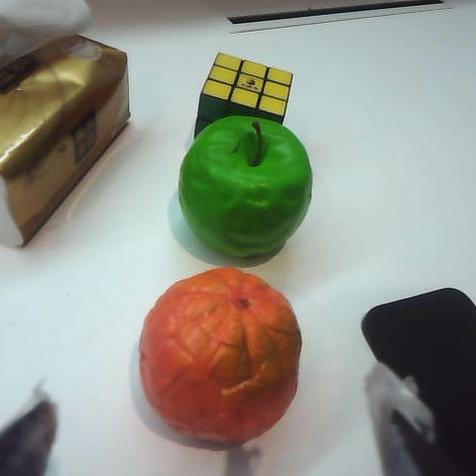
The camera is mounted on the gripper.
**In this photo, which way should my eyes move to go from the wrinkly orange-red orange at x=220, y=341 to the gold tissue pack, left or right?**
left

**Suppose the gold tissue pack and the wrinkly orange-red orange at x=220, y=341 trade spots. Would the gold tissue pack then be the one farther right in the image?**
yes

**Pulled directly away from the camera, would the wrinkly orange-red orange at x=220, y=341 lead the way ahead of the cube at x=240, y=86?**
no

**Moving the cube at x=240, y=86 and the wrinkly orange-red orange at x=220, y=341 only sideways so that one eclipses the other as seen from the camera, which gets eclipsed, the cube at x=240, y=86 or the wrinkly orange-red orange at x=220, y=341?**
the cube

